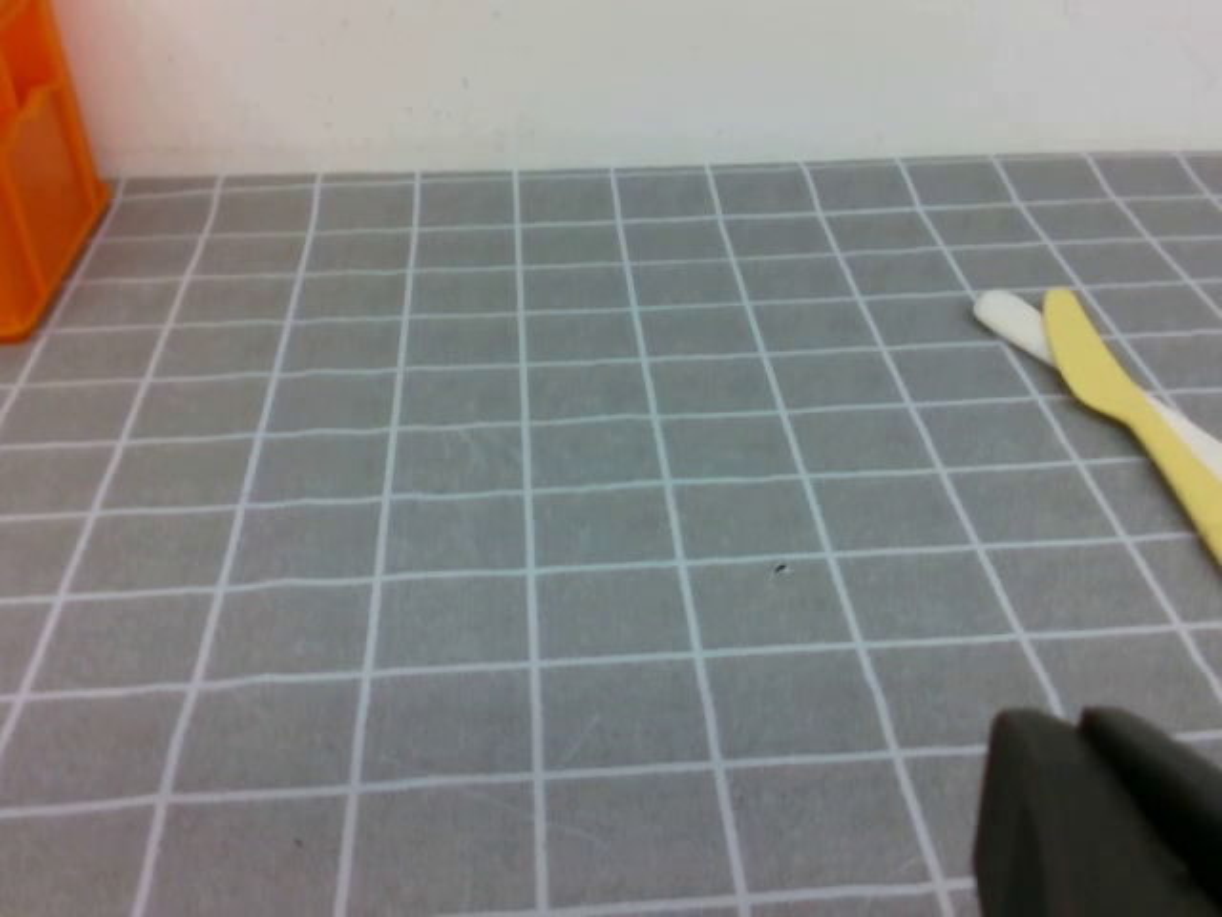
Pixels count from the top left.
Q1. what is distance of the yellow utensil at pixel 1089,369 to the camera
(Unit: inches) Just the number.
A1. 18.2

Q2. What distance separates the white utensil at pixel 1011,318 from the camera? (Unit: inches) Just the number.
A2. 19.4

